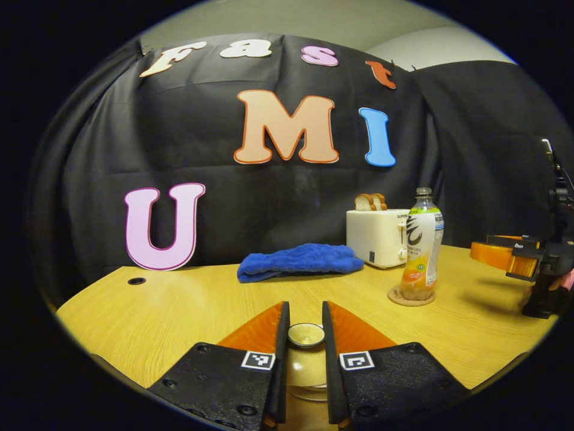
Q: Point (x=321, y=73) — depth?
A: 61.4 centimeters.
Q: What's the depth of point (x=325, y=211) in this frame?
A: 64.3 centimeters.
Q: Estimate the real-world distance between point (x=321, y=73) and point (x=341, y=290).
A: 91.9 centimeters.
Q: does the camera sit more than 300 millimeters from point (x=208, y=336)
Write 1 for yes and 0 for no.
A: 0
